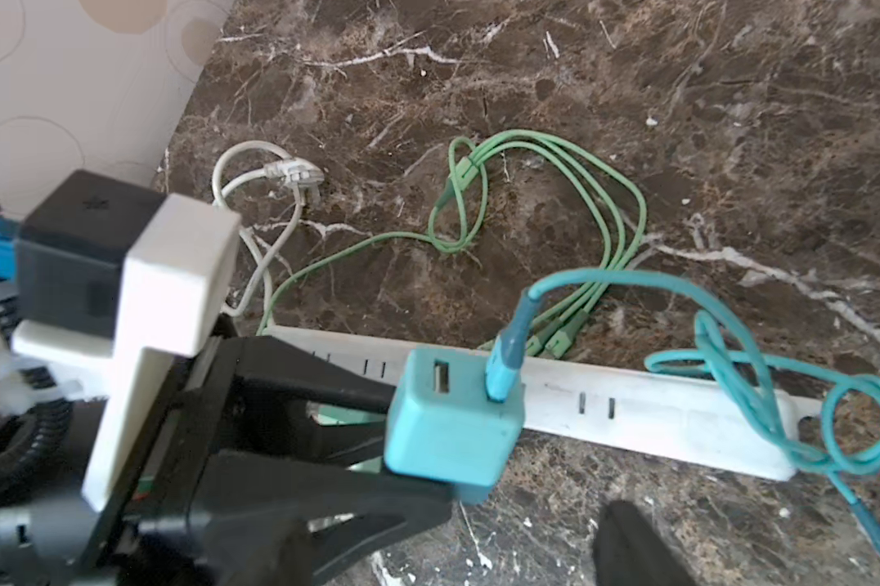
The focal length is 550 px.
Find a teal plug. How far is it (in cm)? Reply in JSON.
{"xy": [452, 434], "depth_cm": 17.5}
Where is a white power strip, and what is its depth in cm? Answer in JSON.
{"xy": [671, 417], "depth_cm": 22.0}
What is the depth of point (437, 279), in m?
0.400
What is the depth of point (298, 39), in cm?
59.3
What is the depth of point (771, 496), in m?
0.261
